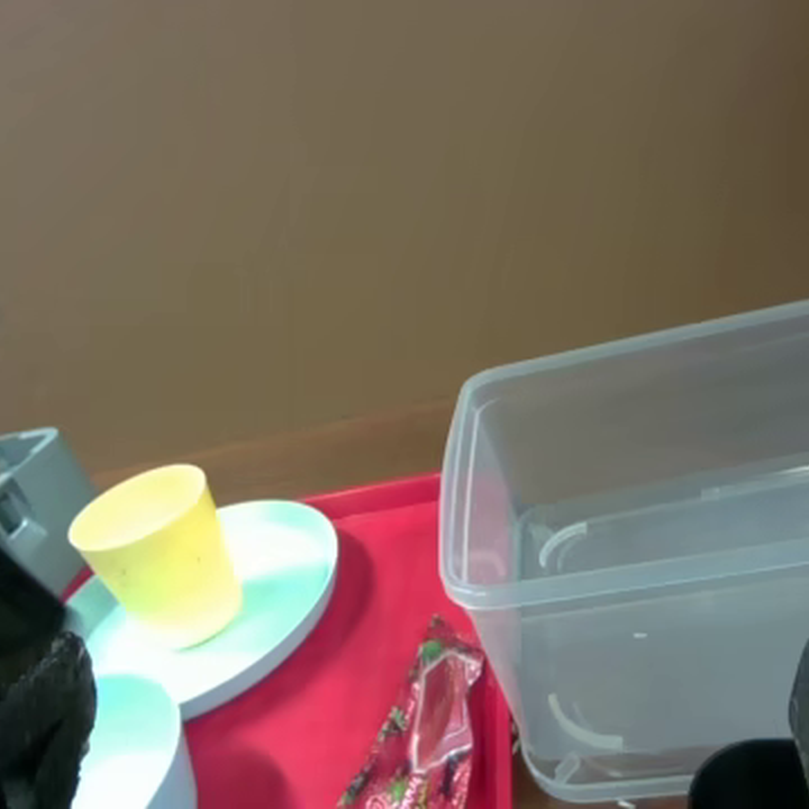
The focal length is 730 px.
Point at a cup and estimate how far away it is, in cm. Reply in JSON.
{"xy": [147, 540], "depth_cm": 36.7}
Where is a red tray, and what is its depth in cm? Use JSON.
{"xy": [277, 742], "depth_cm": 33.5}
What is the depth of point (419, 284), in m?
0.598
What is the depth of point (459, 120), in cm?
54.3
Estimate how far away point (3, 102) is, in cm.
56.1
